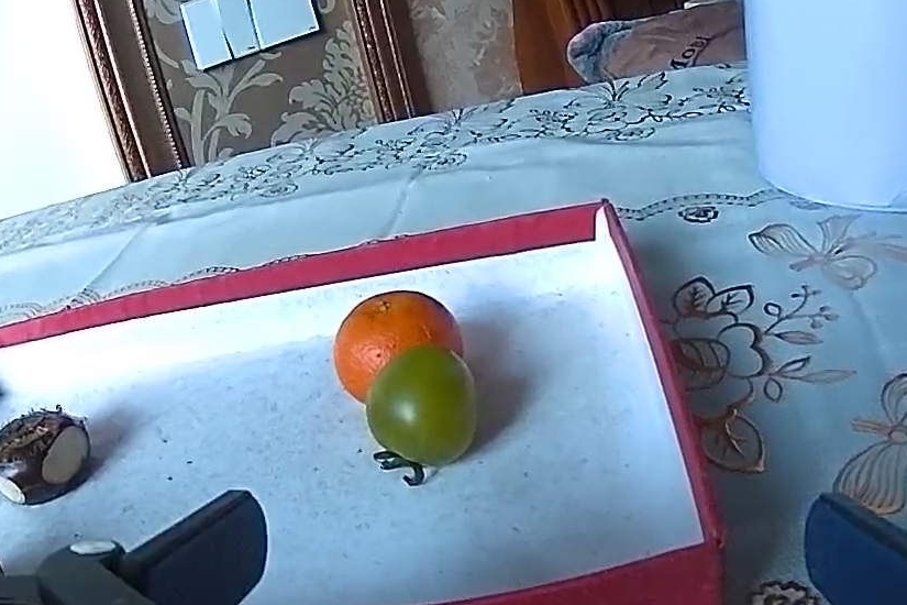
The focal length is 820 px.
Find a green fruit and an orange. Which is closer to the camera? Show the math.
Green fruit: at (422, 398), depth ≈ 23.4 cm
Orange: at (385, 323), depth ≈ 26.6 cm
Depths: 23.4 < 26.6
Answer: green fruit
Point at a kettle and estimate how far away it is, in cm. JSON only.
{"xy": [898, 35], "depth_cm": 32.2}
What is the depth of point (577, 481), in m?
0.230
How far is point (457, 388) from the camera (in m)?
0.237
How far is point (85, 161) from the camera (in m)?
0.902
